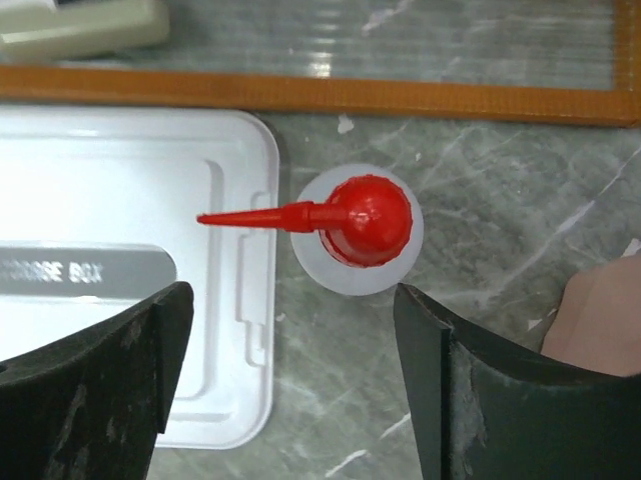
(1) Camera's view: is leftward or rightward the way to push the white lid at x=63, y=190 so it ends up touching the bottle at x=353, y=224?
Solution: Rightward.
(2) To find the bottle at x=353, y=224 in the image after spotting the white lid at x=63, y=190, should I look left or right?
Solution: Right.
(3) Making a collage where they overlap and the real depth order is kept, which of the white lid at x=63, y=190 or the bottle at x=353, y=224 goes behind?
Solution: The white lid.
